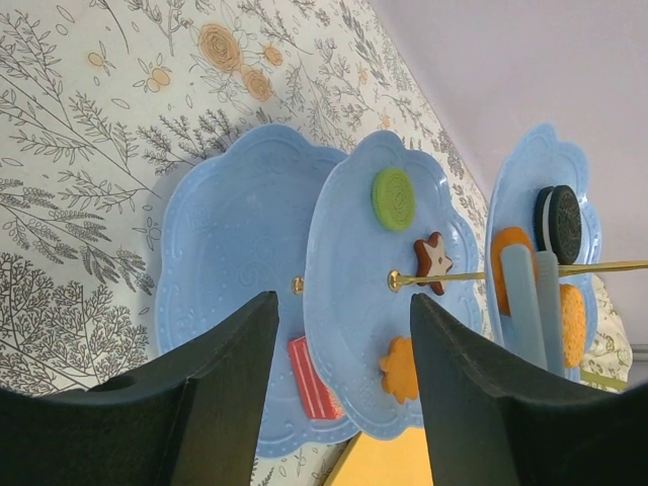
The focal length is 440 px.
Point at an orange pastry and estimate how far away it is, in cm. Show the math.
Pixel: (398, 363)
Edges: (393, 339), (402, 402)
Apparent span = √((402 - 393)² + (402 - 339)²) = 64 px
Actual span ≈ 3.9 cm
Depth = focal length · actual span / apparent span = 440 · 3.9 / 64 = 26.8 cm
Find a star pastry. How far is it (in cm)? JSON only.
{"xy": [433, 262], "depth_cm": 32.8}
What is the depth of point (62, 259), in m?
0.247
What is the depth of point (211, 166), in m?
0.296
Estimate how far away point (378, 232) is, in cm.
29.6
